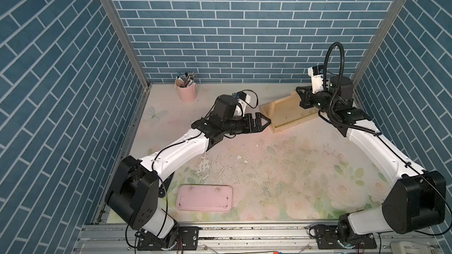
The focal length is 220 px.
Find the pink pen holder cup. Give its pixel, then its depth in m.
(188, 94), 1.113 m
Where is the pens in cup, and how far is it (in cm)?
(182, 81), 110.2 cm
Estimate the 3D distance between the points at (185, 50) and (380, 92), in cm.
97.6
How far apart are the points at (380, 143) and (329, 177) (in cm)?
44.2
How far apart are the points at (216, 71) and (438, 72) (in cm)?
93.6
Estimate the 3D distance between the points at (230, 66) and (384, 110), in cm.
78.2
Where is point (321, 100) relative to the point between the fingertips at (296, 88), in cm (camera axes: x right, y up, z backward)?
5.1, -4.7, 12.5
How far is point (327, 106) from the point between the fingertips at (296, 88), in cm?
17.0
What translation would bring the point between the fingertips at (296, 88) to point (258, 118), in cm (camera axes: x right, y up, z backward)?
-15.3, -10.5, 11.8
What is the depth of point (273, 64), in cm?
116.9
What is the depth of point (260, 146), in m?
0.986
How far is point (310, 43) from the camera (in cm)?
106.6
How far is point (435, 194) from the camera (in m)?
0.423
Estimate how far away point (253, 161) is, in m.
0.944
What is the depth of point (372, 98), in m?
1.115
